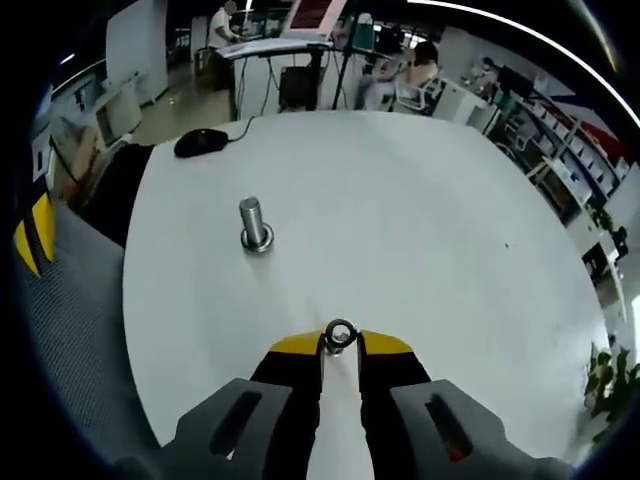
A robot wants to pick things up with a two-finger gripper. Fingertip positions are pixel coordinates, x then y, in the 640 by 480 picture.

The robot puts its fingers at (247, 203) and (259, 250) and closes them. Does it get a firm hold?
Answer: Yes

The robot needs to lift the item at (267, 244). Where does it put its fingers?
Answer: [[233, 230], [273, 219]]

